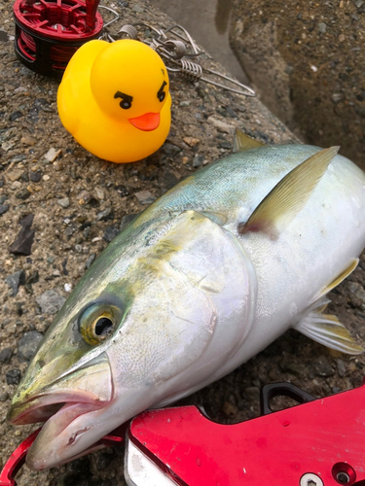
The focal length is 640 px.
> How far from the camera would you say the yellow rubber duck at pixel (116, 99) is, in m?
Approx. 0.378m.
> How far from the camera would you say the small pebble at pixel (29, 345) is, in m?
Approx. 0.378m.
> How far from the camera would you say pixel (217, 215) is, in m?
Approx. 0.339m.
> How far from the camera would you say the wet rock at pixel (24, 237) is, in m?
Approx. 0.418m.
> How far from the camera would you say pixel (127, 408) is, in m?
Approx. 0.292m.
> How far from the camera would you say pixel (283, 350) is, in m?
Approx. 0.387m.
